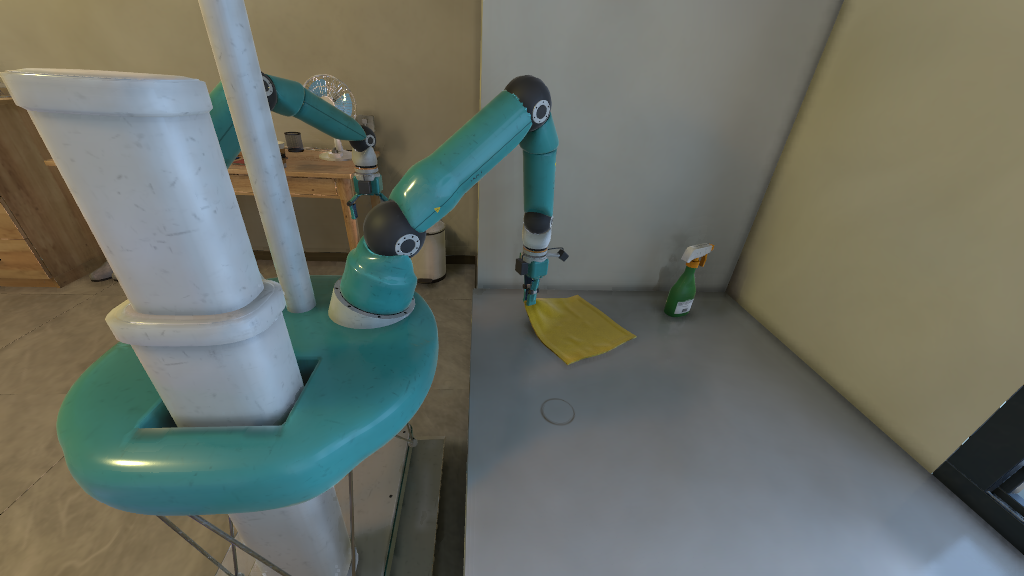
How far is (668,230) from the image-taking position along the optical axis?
1.142 meters

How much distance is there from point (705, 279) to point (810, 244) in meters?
0.326

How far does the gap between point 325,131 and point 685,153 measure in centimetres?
95.9

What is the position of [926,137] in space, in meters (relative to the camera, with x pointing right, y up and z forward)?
(0.801, 0.291, 0.710)

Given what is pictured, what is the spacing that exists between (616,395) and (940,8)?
3.166 ft

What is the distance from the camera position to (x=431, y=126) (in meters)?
2.216

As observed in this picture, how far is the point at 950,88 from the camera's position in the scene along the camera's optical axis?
675mm

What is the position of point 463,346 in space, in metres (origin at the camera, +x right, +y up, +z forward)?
(-0.247, -0.299, 1.875)

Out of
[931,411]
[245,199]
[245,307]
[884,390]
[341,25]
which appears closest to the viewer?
[245,307]

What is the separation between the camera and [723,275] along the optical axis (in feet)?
4.074

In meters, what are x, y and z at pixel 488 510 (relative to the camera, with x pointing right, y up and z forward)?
(-0.037, -0.354, 0.585)

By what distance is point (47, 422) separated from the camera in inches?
53.15

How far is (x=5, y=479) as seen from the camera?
116.6 cm

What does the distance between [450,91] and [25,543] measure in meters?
2.376

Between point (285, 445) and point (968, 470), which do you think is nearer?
point (285, 445)

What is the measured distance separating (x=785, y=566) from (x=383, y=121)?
2452 mm

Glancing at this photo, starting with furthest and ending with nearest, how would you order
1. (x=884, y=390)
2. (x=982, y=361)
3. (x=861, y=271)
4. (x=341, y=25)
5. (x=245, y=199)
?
(x=245, y=199), (x=341, y=25), (x=861, y=271), (x=884, y=390), (x=982, y=361)

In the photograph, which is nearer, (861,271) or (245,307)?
(245,307)

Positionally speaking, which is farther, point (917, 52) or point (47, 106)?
point (917, 52)

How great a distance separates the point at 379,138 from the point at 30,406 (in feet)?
6.226

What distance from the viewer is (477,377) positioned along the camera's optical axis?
0.840 meters

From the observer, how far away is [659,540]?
56.2cm

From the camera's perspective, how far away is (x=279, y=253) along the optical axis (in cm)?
64.8
